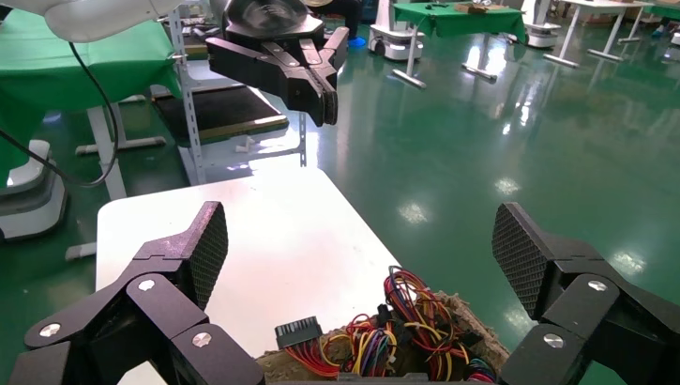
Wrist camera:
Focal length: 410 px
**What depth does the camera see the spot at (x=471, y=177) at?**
257.1 centimeters from the camera.

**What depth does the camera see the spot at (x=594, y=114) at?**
354.3 centimeters from the camera.

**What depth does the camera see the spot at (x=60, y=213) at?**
186.6 centimeters from the camera.

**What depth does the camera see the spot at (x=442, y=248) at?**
200.5 centimeters from the camera.

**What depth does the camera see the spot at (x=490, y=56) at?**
494.7 centimeters from the camera.

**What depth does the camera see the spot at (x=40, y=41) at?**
141.3 centimeters from the camera.

